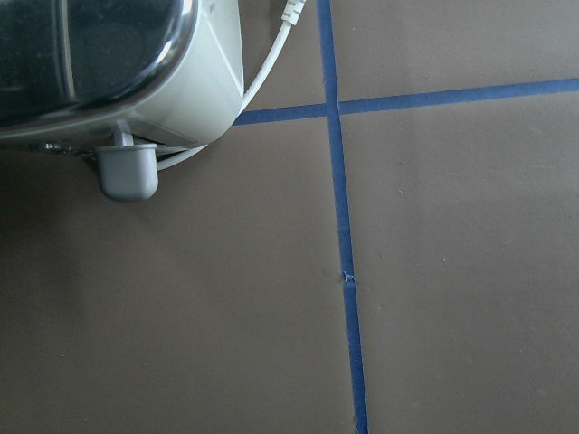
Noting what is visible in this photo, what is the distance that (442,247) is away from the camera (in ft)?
1.11

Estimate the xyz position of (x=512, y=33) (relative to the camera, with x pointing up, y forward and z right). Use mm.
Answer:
(144, 324, 172)

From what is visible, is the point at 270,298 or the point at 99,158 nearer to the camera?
the point at 99,158

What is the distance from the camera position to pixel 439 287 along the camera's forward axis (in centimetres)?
34.0

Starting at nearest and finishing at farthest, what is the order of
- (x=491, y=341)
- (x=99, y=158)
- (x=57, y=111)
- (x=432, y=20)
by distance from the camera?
(x=57, y=111), (x=99, y=158), (x=432, y=20), (x=491, y=341)

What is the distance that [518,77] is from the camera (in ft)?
1.07

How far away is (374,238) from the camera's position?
0.34 meters

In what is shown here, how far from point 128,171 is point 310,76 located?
18.2cm

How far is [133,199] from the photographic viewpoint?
199 millimetres

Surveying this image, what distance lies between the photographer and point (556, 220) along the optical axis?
1.100 ft

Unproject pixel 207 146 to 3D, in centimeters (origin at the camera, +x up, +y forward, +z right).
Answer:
(5.8, 33.0, -6.5)

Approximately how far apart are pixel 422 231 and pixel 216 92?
0.20 metres

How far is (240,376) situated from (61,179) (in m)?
0.21

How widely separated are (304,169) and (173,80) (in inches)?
7.14

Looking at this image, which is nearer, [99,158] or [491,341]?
[99,158]

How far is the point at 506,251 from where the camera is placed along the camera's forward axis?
0.34m

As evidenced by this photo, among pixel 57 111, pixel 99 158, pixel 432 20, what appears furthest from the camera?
pixel 432 20

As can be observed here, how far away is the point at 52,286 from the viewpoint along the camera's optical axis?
339mm

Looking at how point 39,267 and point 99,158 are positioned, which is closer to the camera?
point 99,158

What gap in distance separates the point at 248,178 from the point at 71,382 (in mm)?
222

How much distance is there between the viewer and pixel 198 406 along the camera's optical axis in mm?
347

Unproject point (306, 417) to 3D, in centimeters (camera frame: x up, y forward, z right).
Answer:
(-16.4, 34.8, 1.3)

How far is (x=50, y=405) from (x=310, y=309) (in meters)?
0.23
